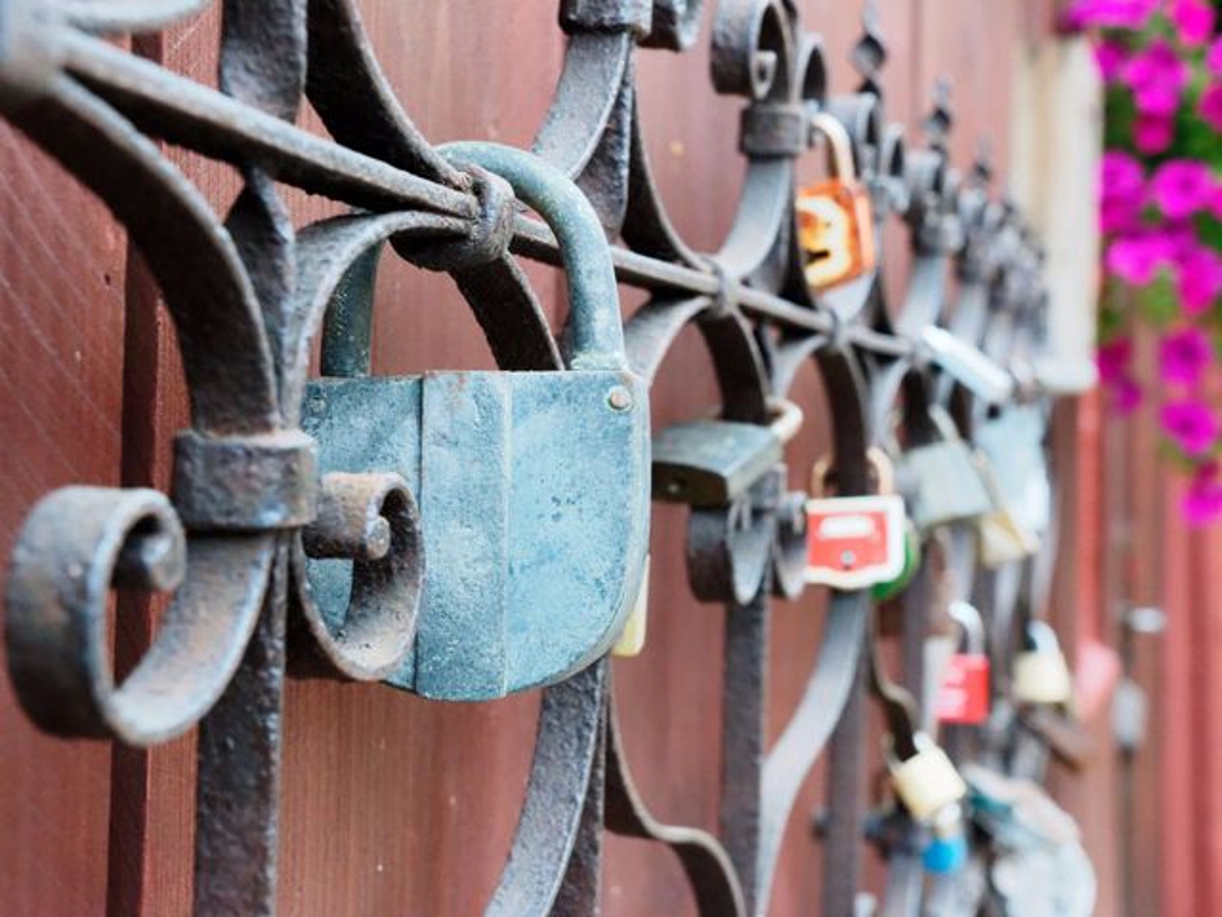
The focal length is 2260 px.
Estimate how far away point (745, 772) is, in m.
0.968
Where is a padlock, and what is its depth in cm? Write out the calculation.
Location: (508, 480)
Opposite edges: (485, 698), (543, 163)
Size in pixels = √((543 − 485)² + (698 − 163)²) = 538 px
Physical size ≈ 16.8 cm
Distance from the camera = focal length × physical size / size in pixels = 2260 × 16.8 / 538 = 70.6 cm
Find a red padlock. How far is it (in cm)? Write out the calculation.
Location: (854, 533)
Opposite edges: (839, 587), (877, 449)
Size in pixels = √((877 − 839)² + (587 − 449)²) = 143 px
Physical size ≈ 6.4 cm
Distance from the camera = focal length × physical size / size in pixels = 2260 × 6.4 / 143 = 101.1 cm
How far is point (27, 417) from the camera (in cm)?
67.3
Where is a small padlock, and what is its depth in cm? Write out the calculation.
Location: (835, 216)
Opposite edges: (831, 115), (835, 285)
Size in pixels = √((835 − 831)² + (285 − 115)²) = 170 px
Physical size ≈ 7.7 cm
Distance from the camera = focal length × physical size / size in pixels = 2260 × 7.7 / 170 = 102.4 cm
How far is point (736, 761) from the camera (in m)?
0.971
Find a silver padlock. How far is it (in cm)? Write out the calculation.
Location: (1020, 465)
Opposite edges: (1007, 407), (1037, 537)
Size in pixels = √((1037 − 1007)² + (537 − 407)²) = 133 px
Physical size ≈ 9.1 cm
Distance from the camera = focal length × physical size / size in pixels = 2260 × 9.1 / 133 = 154.6 cm
